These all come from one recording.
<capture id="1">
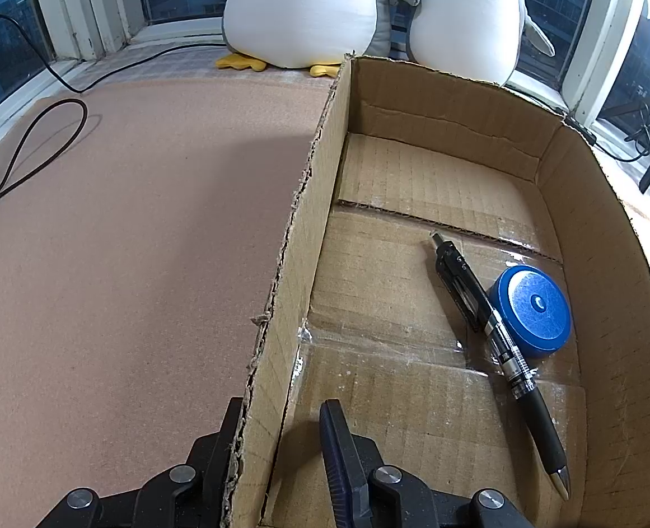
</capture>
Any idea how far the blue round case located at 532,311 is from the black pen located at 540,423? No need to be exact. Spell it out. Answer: Six centimetres
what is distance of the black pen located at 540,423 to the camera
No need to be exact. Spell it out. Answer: Twelve centimetres
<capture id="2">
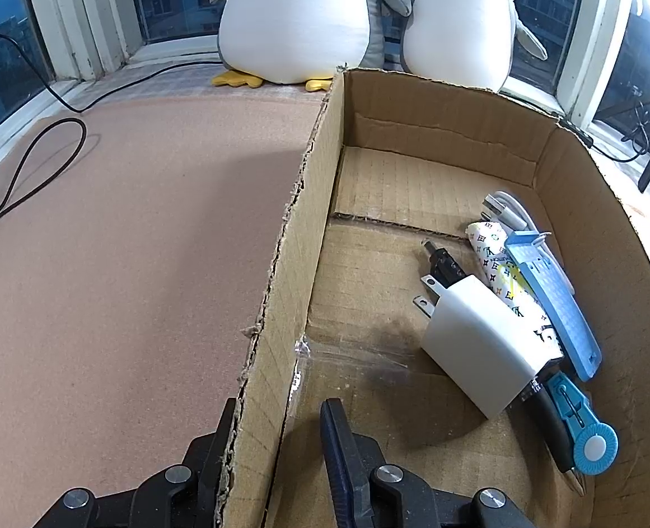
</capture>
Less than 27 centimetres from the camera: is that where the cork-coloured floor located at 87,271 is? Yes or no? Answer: Yes
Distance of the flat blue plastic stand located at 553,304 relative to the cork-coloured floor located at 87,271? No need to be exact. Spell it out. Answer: Twenty-five centimetres
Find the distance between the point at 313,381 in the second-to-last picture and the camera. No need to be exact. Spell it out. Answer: Thirteen centimetres
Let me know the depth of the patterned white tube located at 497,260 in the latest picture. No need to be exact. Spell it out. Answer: Fifteen centimetres
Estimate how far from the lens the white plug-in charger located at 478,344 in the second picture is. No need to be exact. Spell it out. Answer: Eleven centimetres
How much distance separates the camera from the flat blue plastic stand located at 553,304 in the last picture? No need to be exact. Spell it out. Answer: Thirteen centimetres
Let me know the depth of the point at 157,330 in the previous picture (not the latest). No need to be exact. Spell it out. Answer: Fourteen centimetres
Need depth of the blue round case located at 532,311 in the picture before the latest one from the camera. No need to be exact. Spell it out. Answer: Fifteen centimetres
